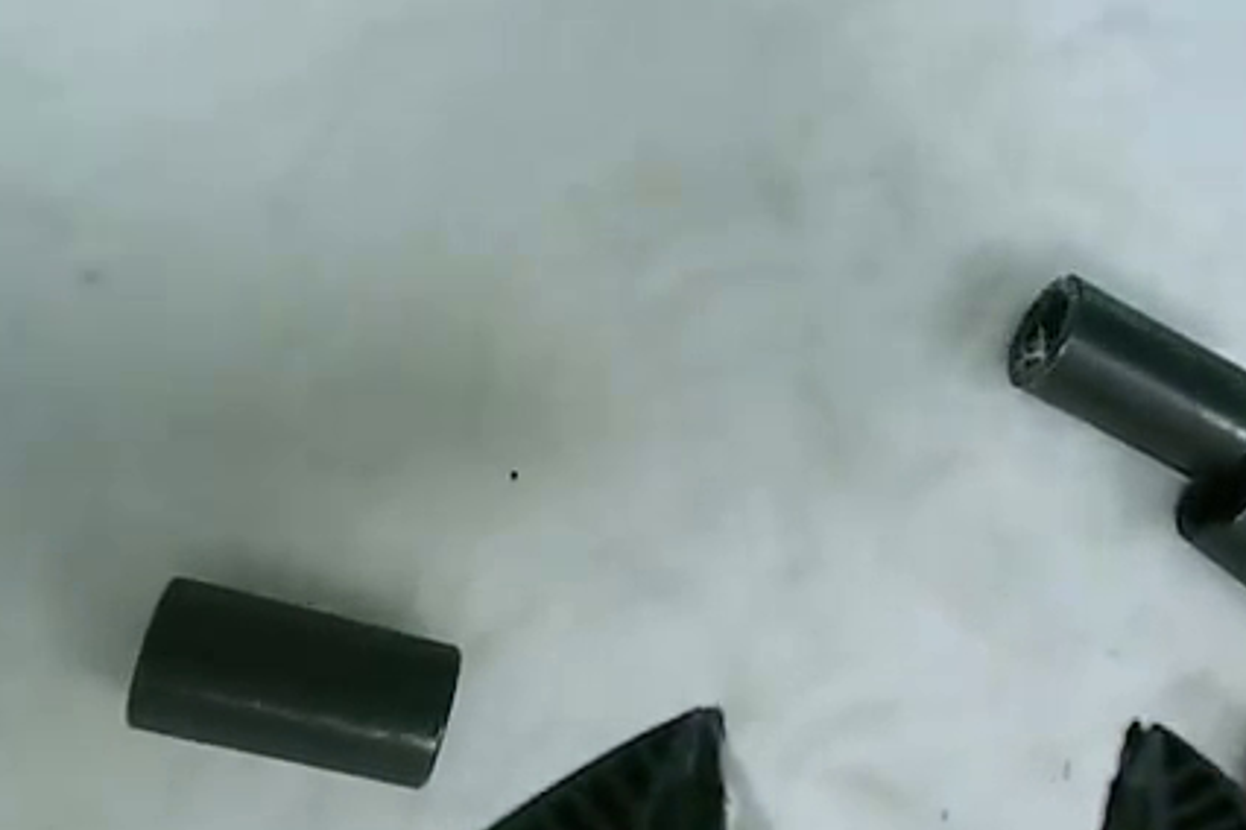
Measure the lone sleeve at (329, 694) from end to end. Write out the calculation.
True size: about 3.3 cm
Edge pixels: (140, 647), (446, 723)
Size in the image = sqrt((446 - 140)^2 + (723 - 647)^2) = 315 px
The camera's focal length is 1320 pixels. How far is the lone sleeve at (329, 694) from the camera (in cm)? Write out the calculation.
Depth = focal length * true size / size in the image = 1320 * 3.3 / 315 = 13.8 cm
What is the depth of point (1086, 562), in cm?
19.3
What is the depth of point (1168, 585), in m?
0.197
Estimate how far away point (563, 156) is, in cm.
17.0
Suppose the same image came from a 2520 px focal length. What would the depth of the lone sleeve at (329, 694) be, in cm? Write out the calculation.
Depth = focal length * true size / size in the image = 2520 * 3.3 / 315 = 26.4 cm
